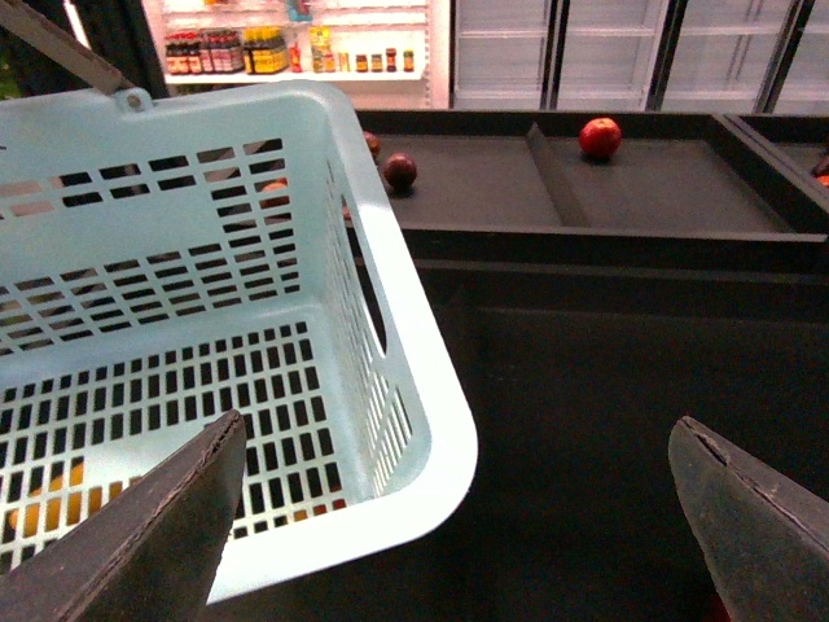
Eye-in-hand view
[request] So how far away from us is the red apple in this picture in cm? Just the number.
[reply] 116.9
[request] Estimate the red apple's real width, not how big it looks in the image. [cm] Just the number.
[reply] 9.7
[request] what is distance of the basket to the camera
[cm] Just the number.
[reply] 23.1
